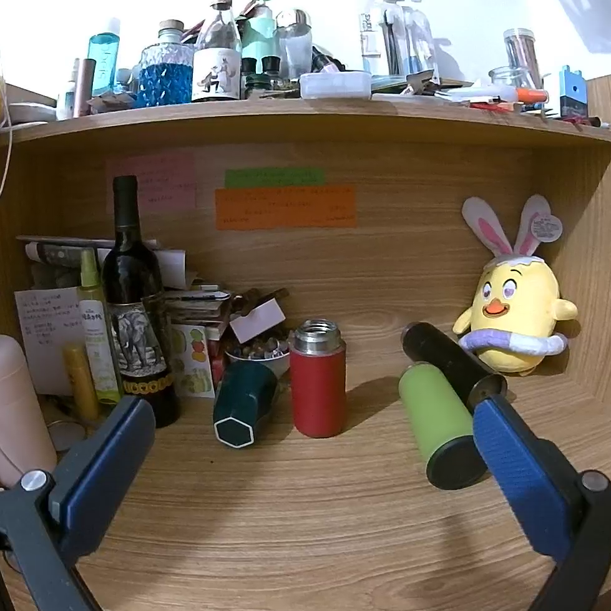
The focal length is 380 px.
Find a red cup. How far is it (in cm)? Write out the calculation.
Position in the image: (318, 386)
Endpoints: (290, 378), (346, 378)
Span in the image = 346 - 290 = 56 px
Real span ≈ 6.0 cm
Depth = focal length × real span / span in the image = 380 × 6.0 / 56 = 40.7 cm
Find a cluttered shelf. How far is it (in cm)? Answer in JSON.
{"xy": [303, 112], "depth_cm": 32.6}
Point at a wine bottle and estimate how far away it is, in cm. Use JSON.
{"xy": [137, 311], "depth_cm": 38.2}
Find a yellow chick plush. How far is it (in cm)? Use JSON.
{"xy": [515, 317], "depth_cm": 48.8}
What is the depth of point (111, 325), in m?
0.386
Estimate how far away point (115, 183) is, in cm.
36.6
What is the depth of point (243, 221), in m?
0.564
